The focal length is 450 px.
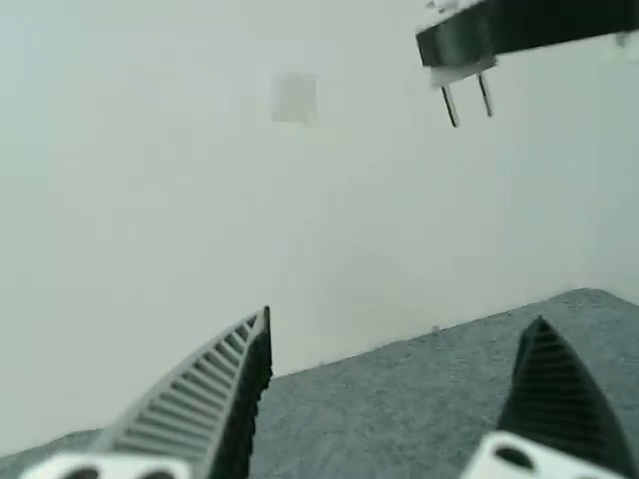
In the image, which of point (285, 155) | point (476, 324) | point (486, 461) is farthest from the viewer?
point (476, 324)

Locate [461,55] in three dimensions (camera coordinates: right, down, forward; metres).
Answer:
(0.045, -0.059, 0.144)

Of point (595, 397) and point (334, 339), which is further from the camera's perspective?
point (334, 339)

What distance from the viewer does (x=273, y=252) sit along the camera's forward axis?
557mm

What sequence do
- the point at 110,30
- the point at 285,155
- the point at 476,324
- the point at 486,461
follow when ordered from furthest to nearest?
the point at 476,324, the point at 285,155, the point at 110,30, the point at 486,461

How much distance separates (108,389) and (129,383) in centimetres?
2.3

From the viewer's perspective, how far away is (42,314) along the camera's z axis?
476 mm

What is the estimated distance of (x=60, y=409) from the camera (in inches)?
19.84

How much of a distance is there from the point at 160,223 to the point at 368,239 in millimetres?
261

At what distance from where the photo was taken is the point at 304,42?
0.51 m

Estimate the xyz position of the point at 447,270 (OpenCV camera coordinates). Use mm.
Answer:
(186, 43, 655)

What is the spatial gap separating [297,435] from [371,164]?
32.8 centimetres

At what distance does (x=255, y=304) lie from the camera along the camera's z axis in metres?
0.56

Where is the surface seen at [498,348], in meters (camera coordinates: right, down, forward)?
(0.231, 0.138, 0.584)

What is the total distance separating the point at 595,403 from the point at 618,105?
72.3 cm

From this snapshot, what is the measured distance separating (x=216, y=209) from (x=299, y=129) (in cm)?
13.4

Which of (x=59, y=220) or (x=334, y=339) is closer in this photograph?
(x=59, y=220)

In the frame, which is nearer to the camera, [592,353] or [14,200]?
[14,200]

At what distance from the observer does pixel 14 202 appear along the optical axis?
0.44 metres

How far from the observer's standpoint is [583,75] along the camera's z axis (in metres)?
0.65

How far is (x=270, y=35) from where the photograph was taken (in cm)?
49.1

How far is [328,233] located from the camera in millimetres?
576

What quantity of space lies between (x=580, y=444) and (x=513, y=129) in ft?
2.04
